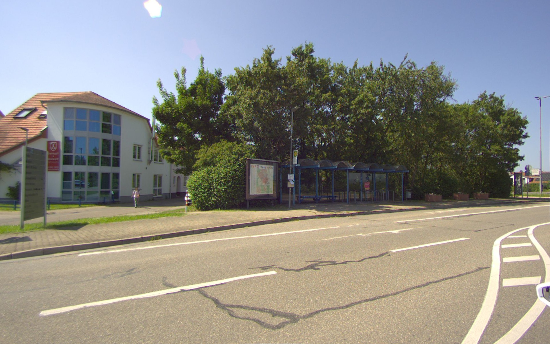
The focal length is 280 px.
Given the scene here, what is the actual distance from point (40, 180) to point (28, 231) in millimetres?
2401

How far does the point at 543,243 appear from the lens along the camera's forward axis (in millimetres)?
6537

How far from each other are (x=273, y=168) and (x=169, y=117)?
24.8ft

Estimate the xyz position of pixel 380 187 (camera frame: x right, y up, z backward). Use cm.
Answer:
(899, -113, -2443)

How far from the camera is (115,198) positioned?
25.5 m

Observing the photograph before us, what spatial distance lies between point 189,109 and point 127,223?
32.6 feet

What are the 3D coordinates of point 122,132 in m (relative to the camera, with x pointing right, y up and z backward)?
(-14.44, 3.73, -26.32)

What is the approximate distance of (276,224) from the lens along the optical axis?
1019cm

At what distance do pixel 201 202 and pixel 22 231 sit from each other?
892cm

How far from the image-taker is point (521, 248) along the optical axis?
19.7ft

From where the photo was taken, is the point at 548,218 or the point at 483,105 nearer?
the point at 548,218

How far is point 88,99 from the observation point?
24088mm

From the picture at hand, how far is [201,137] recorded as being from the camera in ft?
72.1

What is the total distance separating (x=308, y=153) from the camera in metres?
20.6

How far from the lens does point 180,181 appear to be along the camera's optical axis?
1486 inches

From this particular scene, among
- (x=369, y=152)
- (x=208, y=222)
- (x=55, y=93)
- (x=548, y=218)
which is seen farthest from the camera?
(x=55, y=93)

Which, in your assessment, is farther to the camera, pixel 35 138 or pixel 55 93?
pixel 55 93

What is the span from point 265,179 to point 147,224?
25.2 feet

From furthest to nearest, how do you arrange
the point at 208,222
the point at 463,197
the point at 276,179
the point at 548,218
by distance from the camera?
1. the point at 463,197
2. the point at 276,179
3. the point at 548,218
4. the point at 208,222

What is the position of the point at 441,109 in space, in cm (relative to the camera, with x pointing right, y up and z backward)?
(1243, 466, -2135)

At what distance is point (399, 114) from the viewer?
20989 millimetres

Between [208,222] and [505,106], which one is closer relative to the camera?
[208,222]

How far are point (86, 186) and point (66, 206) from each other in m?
3.89
